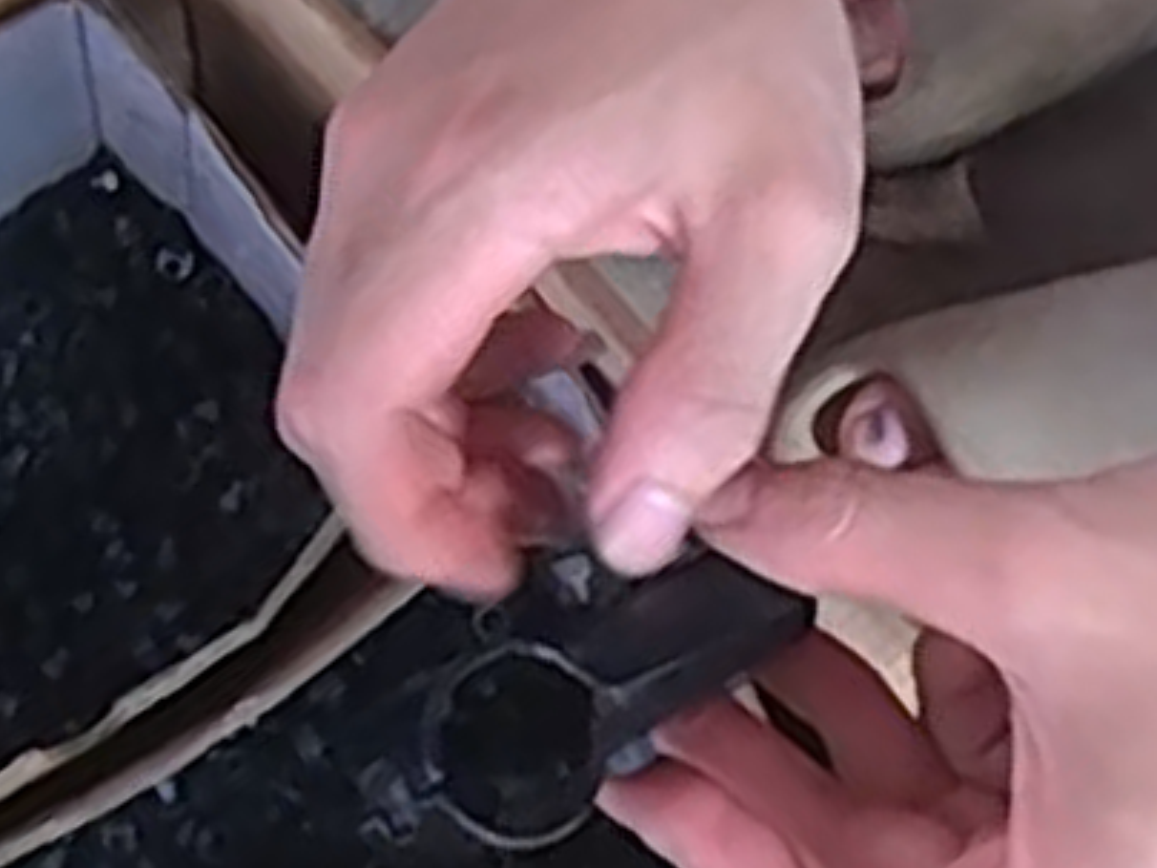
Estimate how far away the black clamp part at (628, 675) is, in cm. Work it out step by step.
Edge pixels: (417, 817), (726, 556)
Physical size ≈ 6.3 cm
Size in pixels = √((726 - 417)² + (817 - 556)²) = 404 px
Focal length ≈ 1870 px
Distance from the camera = focal length · physical size / size in pixels = 1870 · 6.3 / 404 = 29.2 cm
